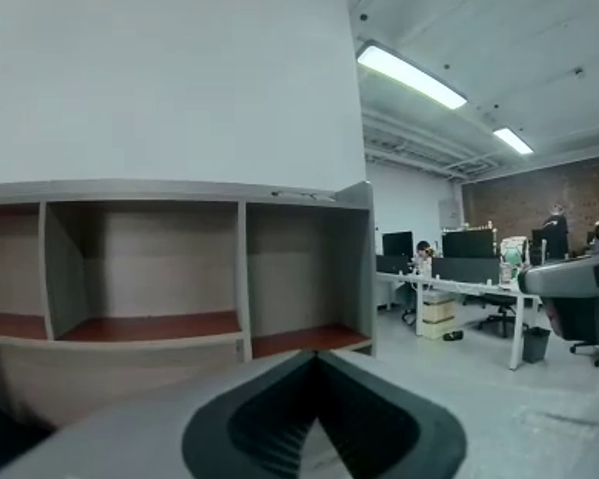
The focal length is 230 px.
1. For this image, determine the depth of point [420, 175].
416.1 centimeters
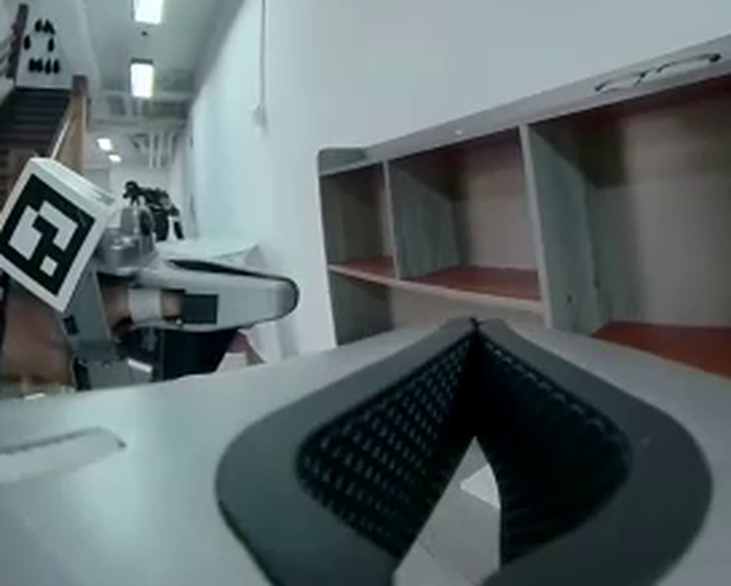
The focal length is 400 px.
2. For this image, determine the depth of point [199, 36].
337.2 centimeters
